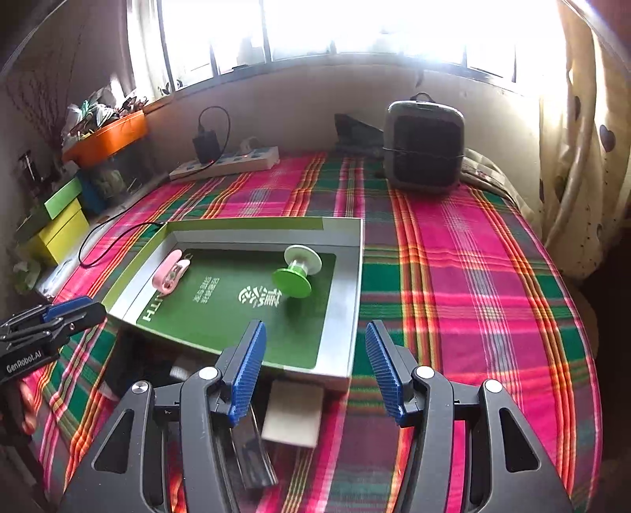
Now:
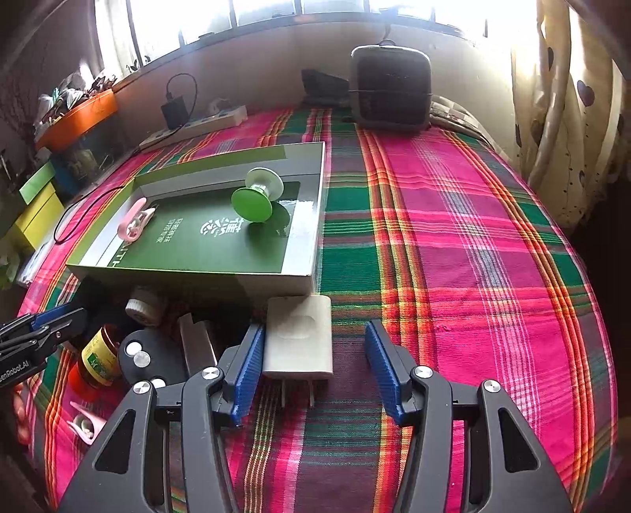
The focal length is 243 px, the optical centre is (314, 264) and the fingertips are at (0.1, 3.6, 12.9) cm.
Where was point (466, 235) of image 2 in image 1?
[484, 319]
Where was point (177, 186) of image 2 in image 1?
[212, 238]
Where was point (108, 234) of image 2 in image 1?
[141, 280]
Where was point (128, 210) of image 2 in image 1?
[162, 259]
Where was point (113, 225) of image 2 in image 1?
[146, 272]
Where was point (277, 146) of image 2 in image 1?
[315, 217]
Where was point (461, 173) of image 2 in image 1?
[485, 245]
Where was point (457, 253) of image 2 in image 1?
[473, 339]
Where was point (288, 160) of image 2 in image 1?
[326, 231]
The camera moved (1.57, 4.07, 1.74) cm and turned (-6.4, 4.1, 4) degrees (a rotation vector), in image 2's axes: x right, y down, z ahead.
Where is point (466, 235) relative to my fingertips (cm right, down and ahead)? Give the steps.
In image 1: (484, 319)
Lens distortion: too large to triangulate
Depth ≈ 16.4 cm
Right of the camera ≈ 12.1 cm
Down from the camera ≈ -2.3 cm
From the fingertips = (right, down, depth) - fingertips = (12.1, -2.3, 16.4) - (0.1, 3.6, 12.9) = (12.0, -5.9, 3.5) cm
Between the fingers? no
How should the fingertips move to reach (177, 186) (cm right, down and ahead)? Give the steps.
In image 1: (212, 238)
Lens distortion: too large to triangulate
Depth ≈ 23.9 cm
Right of the camera ≈ -15.8 cm
Down from the camera ≈ -9.1 cm
From the fingertips = (right, down, depth) - fingertips = (-15.8, -9.1, 23.9) - (0.1, 3.6, 12.9) = (-15.9, -12.7, 11.0) cm
Between the fingers? no
